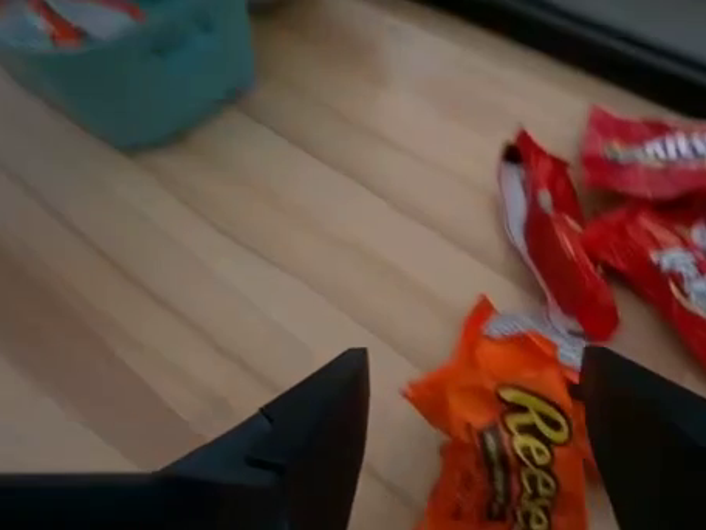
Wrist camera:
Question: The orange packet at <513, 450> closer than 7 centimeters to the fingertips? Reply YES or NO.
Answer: YES.

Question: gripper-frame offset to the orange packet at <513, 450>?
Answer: Right: 1.3 centimeters; down: 2.7 centimeters; forward: 0.7 centimeters.

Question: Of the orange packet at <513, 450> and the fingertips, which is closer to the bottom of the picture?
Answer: The orange packet at <513, 450>.

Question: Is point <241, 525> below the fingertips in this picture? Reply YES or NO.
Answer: YES.

